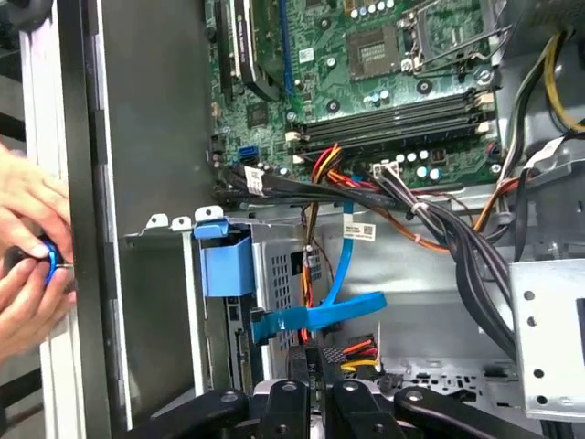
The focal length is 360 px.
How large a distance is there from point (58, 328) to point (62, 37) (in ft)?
1.233

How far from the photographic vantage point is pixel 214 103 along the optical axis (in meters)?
0.349

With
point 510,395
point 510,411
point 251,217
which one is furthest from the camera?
point 251,217

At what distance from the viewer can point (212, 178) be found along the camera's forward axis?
341 millimetres

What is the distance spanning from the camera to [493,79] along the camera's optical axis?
0.271 metres

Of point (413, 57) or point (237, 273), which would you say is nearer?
point (237, 273)

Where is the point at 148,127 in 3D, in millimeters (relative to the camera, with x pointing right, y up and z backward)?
(-99, 67, -252)

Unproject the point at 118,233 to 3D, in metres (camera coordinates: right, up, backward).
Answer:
(-0.097, -0.006, -0.203)

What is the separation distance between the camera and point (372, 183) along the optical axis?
0.251 meters

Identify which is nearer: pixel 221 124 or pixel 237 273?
pixel 237 273

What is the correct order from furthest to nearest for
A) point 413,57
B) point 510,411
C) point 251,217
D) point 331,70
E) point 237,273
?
point 251,217, point 331,70, point 413,57, point 510,411, point 237,273

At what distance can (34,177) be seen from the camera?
42.7cm

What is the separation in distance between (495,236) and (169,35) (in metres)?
0.293

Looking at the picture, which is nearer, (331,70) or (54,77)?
(331,70)

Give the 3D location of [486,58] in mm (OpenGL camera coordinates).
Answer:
(146, 122, -267)

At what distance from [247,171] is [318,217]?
101 mm

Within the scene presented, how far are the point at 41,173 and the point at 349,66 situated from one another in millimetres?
382

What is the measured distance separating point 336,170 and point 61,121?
1.254ft

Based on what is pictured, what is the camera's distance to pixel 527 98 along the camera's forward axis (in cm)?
26.0

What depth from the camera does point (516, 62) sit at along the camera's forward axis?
0.274m

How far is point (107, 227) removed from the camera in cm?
20.3

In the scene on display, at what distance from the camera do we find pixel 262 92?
0.284m

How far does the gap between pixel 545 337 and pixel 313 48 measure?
0.925 ft
